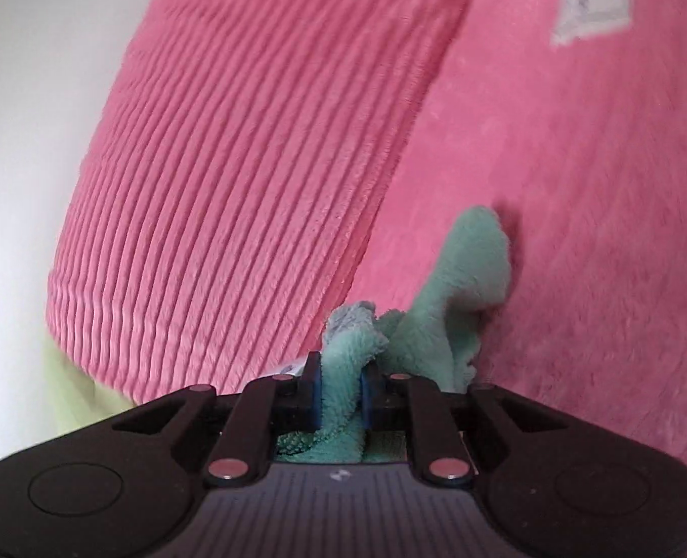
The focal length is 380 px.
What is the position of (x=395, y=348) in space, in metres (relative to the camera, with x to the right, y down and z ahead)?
(0.017, 0.023, 0.124)

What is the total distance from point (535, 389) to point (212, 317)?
370 millimetres

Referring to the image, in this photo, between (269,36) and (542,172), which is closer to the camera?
(542,172)

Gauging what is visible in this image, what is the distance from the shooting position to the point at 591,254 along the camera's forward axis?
115 millimetres

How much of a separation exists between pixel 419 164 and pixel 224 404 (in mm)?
297

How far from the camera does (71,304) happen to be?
1.442ft

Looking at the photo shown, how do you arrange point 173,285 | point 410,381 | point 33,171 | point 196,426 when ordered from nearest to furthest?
point 196,426, point 410,381, point 173,285, point 33,171

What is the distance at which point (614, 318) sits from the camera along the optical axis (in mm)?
97

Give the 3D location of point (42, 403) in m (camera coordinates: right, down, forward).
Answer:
(-0.694, 0.292, 0.633)

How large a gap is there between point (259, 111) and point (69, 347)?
0.45 meters

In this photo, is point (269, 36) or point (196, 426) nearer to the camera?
point (196, 426)

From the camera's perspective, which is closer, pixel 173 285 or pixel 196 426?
pixel 196 426

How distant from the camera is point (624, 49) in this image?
0.11 m

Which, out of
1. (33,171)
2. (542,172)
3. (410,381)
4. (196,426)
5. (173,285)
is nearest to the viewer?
(196,426)

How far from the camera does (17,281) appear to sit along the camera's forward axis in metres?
0.58

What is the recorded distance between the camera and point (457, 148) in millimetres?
261

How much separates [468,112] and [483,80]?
0.03m

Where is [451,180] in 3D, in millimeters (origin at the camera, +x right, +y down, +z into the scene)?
(76, -69, 252)

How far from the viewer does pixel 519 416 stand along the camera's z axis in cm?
7.3

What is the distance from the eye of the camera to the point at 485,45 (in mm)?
266

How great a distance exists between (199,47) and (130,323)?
1.151 ft

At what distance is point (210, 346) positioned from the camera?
1.413 ft

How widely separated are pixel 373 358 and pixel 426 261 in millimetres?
144
